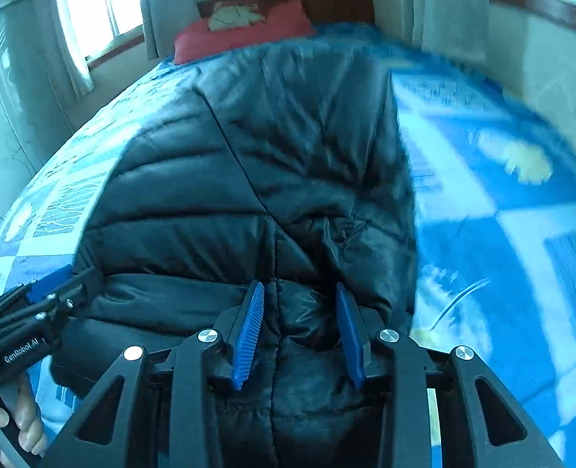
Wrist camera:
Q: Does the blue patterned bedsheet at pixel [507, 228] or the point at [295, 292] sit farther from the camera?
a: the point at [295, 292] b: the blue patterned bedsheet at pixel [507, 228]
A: b: the blue patterned bedsheet at pixel [507, 228]
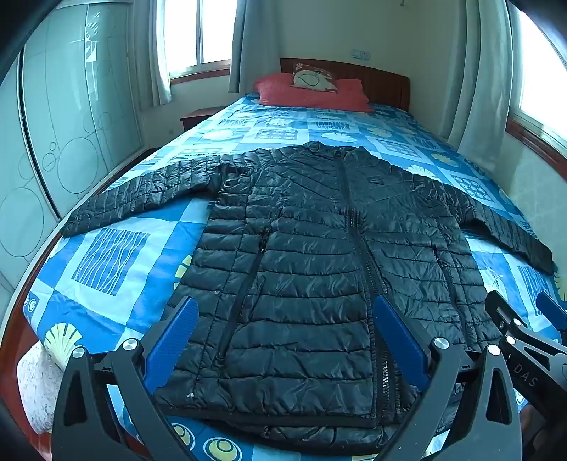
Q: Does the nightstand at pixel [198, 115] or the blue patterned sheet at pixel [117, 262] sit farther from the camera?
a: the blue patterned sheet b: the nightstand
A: b: the nightstand
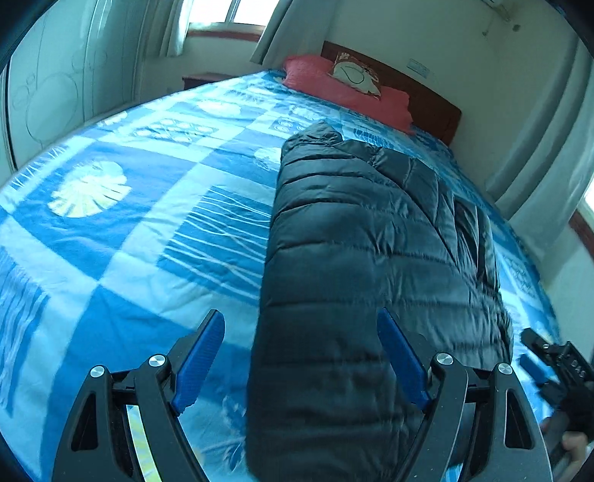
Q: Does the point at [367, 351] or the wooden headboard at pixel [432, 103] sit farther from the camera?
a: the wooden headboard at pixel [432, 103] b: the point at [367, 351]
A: a: the wooden headboard at pixel [432, 103]
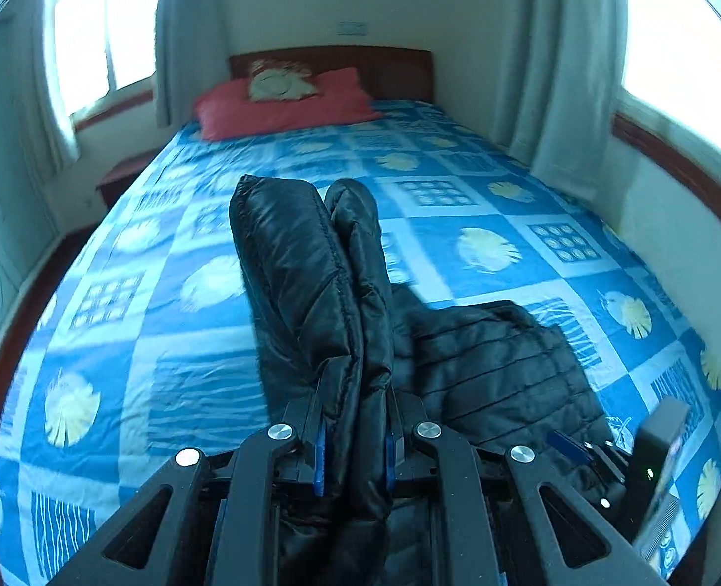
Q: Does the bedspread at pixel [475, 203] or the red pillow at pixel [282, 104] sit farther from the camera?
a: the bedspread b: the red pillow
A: b: the red pillow
